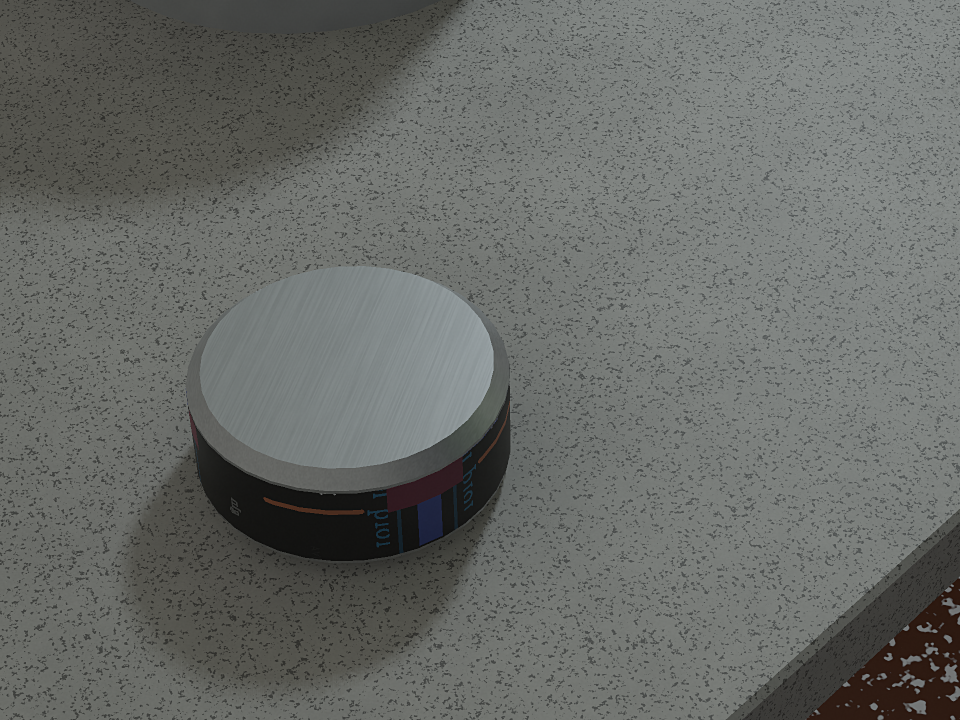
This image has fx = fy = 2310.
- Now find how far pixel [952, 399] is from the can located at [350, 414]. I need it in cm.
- 17.1 cm.
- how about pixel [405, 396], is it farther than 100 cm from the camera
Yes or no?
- No.
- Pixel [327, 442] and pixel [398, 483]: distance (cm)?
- 2.1 cm.
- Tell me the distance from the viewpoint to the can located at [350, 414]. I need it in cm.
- 59.0 cm.
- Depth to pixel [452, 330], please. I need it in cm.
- 61.3 cm.
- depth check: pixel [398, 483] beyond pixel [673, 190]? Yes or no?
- No.
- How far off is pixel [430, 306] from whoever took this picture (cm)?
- 62.0 cm.
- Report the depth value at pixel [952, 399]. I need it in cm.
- 64.0 cm.
